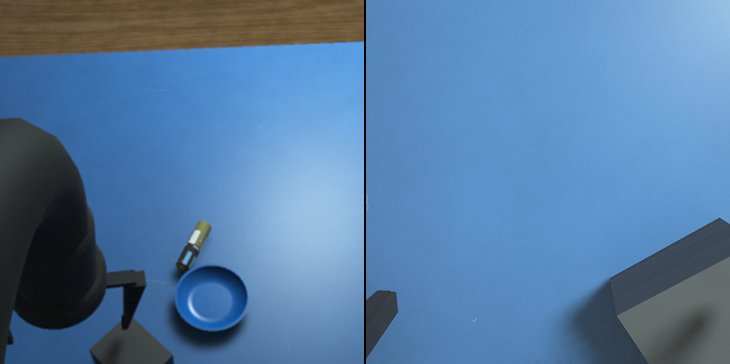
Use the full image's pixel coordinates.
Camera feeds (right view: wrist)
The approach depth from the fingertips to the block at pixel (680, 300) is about 0.5in.
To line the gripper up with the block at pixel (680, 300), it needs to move 1.6in right.
